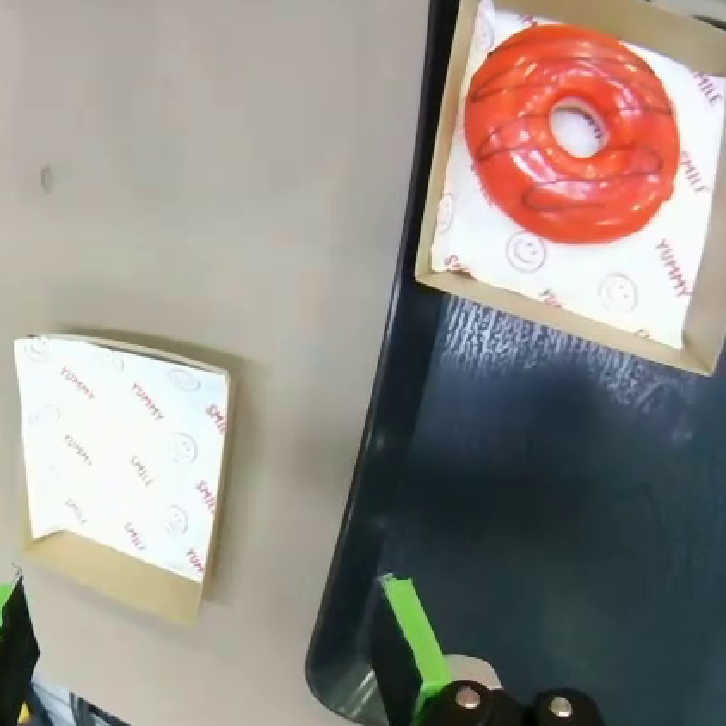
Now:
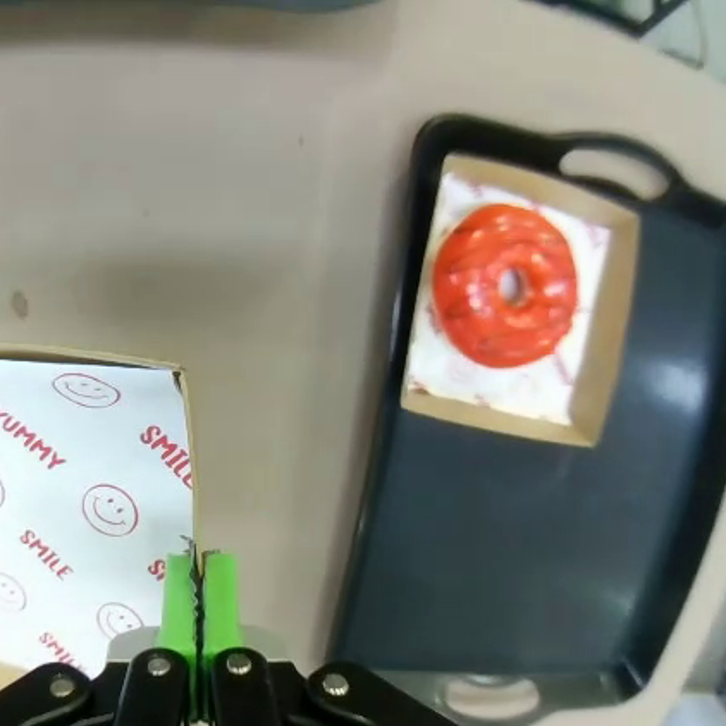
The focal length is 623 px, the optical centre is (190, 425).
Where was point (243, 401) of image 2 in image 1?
[252, 285]
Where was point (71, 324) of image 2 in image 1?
[89, 198]
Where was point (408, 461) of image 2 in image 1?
[453, 382]
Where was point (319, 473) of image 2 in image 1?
[338, 387]
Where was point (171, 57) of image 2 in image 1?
out of view
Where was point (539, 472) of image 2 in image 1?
[646, 428]
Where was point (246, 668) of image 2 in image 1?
on the gripper
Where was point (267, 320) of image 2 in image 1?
[283, 189]
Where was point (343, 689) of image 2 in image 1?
on the gripper
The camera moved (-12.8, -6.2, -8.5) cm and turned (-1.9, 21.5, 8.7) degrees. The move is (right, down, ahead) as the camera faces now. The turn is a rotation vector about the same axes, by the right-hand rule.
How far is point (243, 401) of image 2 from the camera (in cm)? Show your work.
Same point in image 1: (252, 285)
Lens distortion: small
Without the rotation = (252, 285) rotated by (1.9, -21.5, -8.7) degrees = (-11, 267)
Disparity in x = -11 − 243 = -254 px
Pixels from centre = -11 − 190 = -201 px
Depth = (focal length × move right − pixels from centre × move ahead) / disparity = (623 × (-12.8) − (-201) × (-8.5)) / (-254) = (-7974.4 − 1708.5) / (-254) = -9682.9 / (-254) = 38.1 cm
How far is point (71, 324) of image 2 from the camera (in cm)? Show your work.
Same point in image 1: (89, 198)
Lens distortion: too large to triangulate
Depth by eye ≈ 37.9 cm
